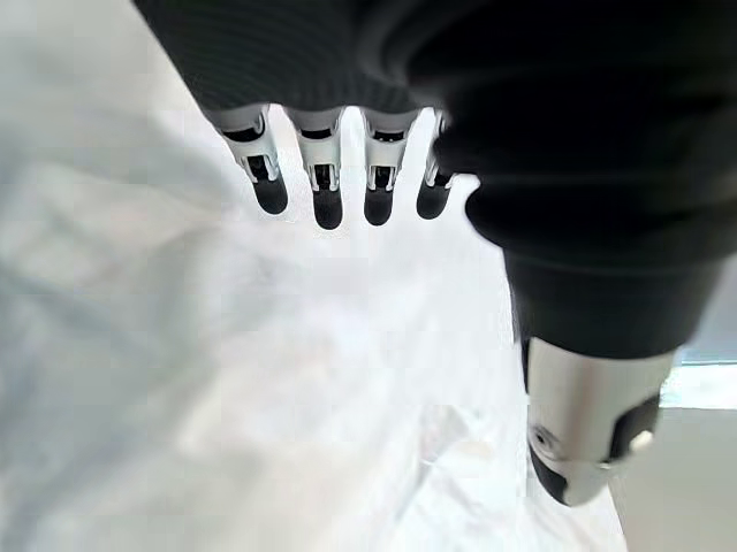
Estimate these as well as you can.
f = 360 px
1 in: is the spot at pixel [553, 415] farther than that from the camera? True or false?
true

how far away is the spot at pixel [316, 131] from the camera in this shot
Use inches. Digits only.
4.9

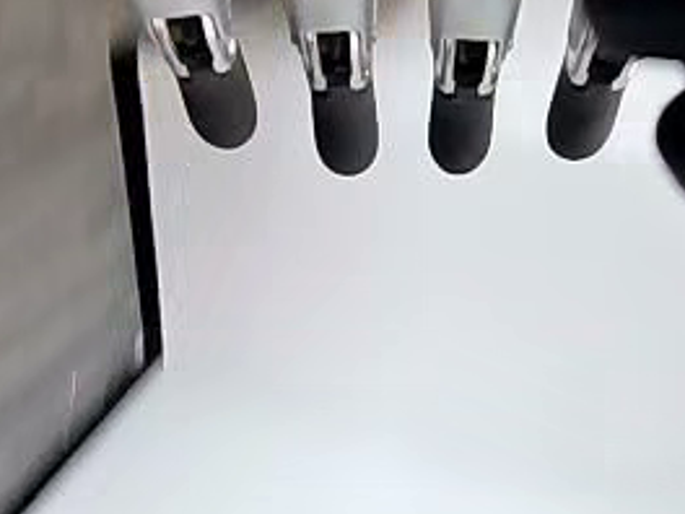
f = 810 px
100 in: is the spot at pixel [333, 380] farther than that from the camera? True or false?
false

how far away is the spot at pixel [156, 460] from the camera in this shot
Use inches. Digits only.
51.7

